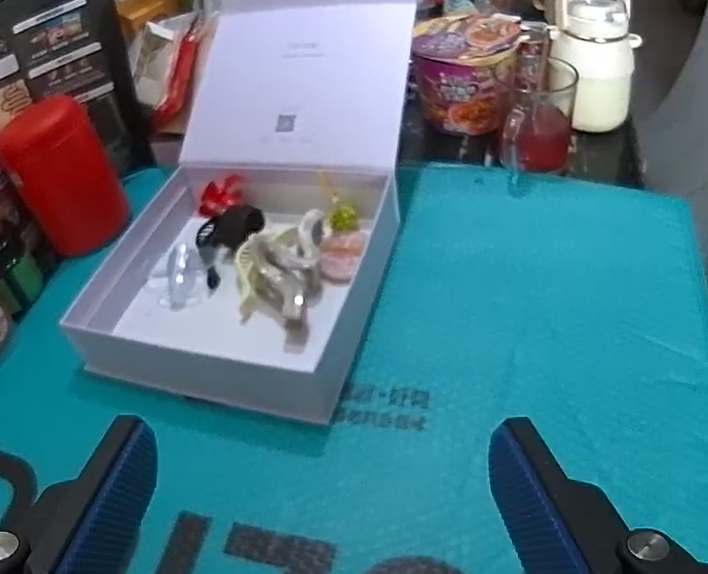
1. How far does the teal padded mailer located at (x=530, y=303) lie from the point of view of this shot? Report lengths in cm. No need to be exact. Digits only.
46
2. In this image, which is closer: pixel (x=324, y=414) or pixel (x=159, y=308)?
pixel (x=324, y=414)
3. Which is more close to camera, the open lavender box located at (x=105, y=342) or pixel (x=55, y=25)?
open lavender box located at (x=105, y=342)
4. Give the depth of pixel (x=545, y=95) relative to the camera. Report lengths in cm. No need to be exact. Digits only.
50
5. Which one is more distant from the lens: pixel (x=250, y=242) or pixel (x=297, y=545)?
pixel (x=250, y=242)
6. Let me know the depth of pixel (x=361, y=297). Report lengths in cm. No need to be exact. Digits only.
45
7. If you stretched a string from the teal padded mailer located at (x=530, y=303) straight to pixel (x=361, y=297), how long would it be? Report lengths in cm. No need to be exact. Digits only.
13
